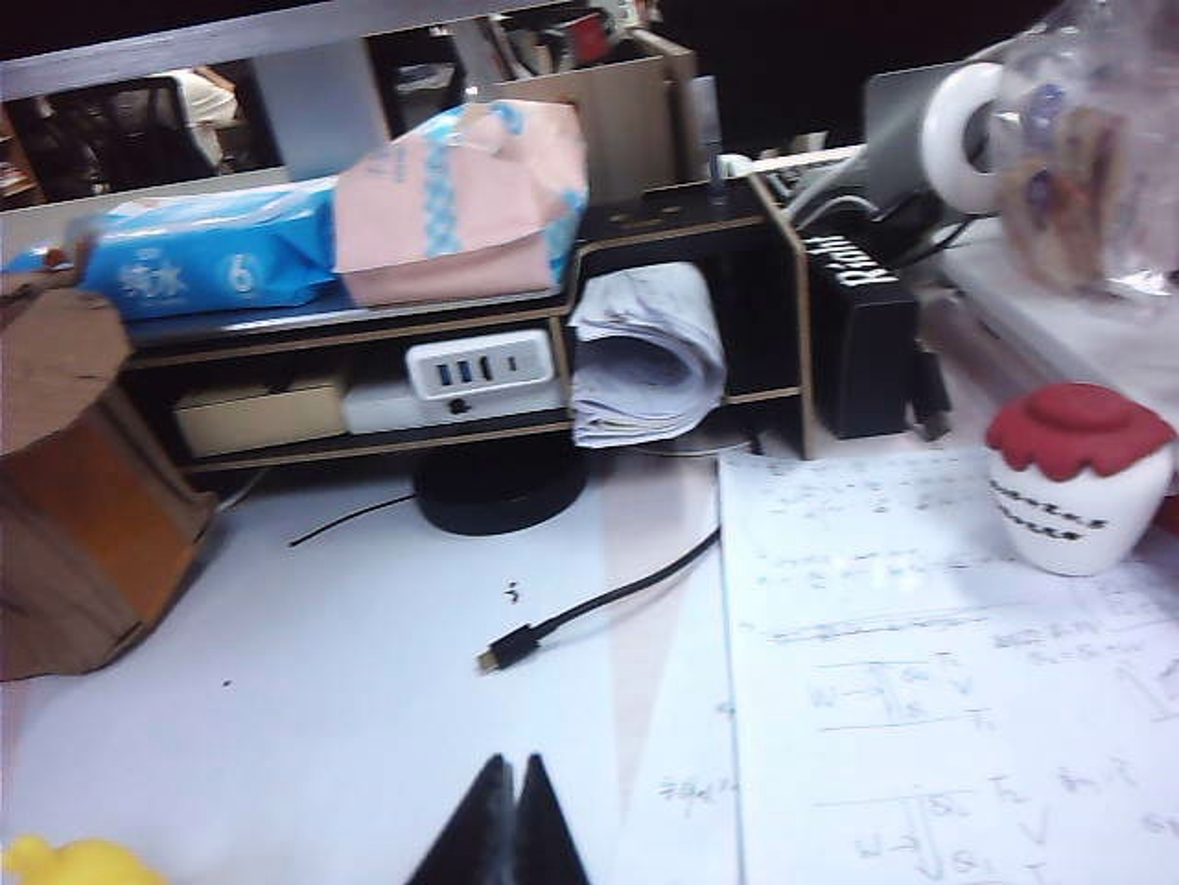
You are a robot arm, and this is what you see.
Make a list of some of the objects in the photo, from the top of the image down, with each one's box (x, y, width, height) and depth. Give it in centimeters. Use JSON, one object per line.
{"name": "brown cardboard box", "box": [497, 31, 205, 174], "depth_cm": 59.3}
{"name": "white tape roll", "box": [921, 63, 81, 151], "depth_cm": 52.9}
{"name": "pink tissue pack", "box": [333, 100, 255, 206], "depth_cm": 41.5}
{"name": "blue wet wipes pack", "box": [83, 179, 252, 140], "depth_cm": 43.9}
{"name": "black box", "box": [803, 234, 116, 205], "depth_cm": 44.2}
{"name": "brown cardboard box", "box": [0, 289, 214, 391], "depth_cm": 37.4}
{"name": "white power strip", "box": [405, 330, 149, 70], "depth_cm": 44.4}
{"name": "brown cardboard box", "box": [173, 361, 173, 96], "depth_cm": 46.9}
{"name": "white jar with red lid", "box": [986, 384, 189, 191], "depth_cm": 31.8}
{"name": "black round base", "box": [414, 435, 172, 102], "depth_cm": 44.7}
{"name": "handwritten paper sheet", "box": [720, 450, 459, 435], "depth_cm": 30.3}
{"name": "black USB cable", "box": [477, 527, 243, 146], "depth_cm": 35.1}

